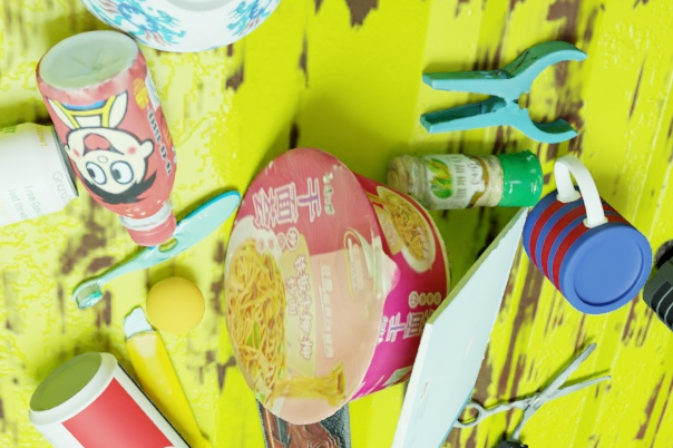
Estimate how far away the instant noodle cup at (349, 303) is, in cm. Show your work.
Edge pixels: (311, 148), (311, 424)
Actual size ≈ 18.5 cm
Apparent size = 424 - 148 = 276 px
Focal length ≈ 1020 px
Distance = focal length × actual size / apparent size = 1020 × 18.5 / 276 = 68.4 cm
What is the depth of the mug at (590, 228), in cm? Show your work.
Edge pixels: (542, 197), (631, 300)
Actual size ≈ 10.4 cm
Apparent size = √((631 - 542)² + (300 - 197)²) = 136 px
Distance = focal length × actual size / apparent size = 1020 × 10.4 / 136 = 78.0 cm
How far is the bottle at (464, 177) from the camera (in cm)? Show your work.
Edge pixels: (387, 183), (543, 177)
Actual size ≈ 11.3 cm
Apparent size = √((543 - 387)² + (183 - 177)²) = 156 px
Distance = focal length × actual size / apparent size = 1020 × 11.3 / 156 = 73.9 cm
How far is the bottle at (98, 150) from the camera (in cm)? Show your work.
Edge pixels: (77, 33), (155, 245)
Actual size ≈ 13.9 cm
Apparent size = √((155 - 77)² + (245 - 33)²) = 226 px
Distance = focal length × actual size / apparent size = 1020 × 13.9 / 226 = 62.7 cm
